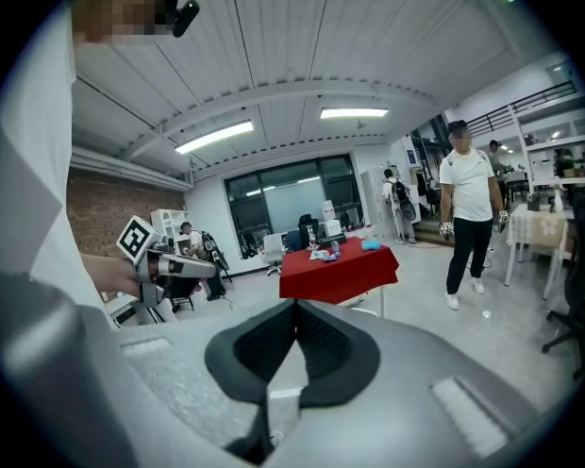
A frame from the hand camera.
(1) For the table located at (338, 271) and pixel (195, 307), which is farther from the camera?
Solution: Pixel (195, 307).
(2) How much is the distance from pixel (307, 232) to the table located at (338, 271) (m)?
Solution: Around 2.00m.
(3) What distance is pixel (285, 211) from the camera at (m)?
Solution: Around 3.78m.
(4) Estimate depth: pixel (302, 144). I need it in m.
Solution: Around 3.25m.
